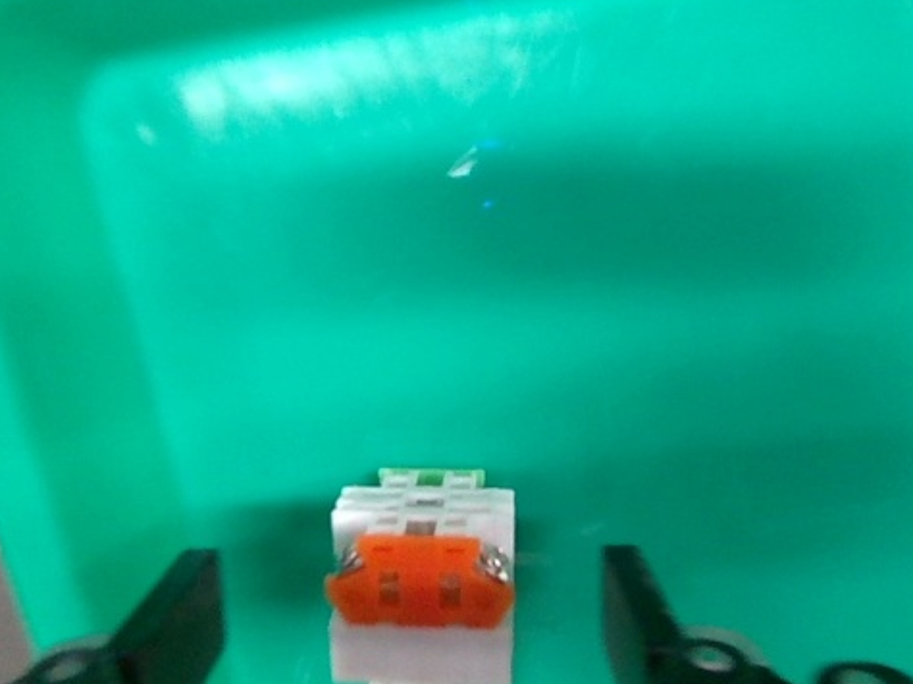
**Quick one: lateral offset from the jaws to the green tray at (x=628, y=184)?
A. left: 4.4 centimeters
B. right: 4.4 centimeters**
B

